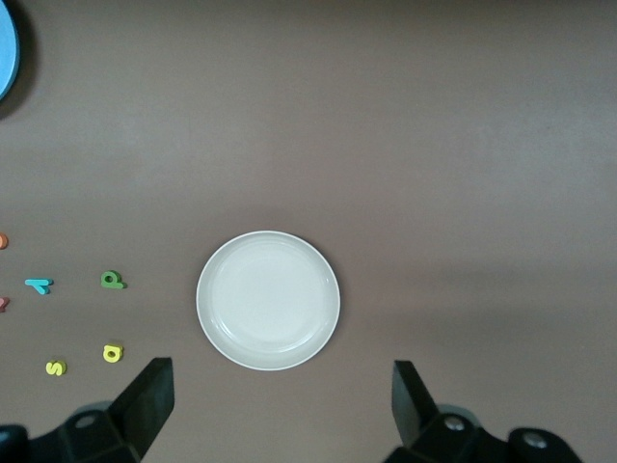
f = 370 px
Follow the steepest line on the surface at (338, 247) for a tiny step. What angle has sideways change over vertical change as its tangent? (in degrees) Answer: 90
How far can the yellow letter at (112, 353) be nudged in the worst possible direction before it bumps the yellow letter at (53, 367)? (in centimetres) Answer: 6.2
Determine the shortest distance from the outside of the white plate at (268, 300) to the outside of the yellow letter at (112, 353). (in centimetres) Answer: 13.5
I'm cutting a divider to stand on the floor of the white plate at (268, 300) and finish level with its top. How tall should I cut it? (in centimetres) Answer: 1.8
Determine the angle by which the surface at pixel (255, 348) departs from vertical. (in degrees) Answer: 74
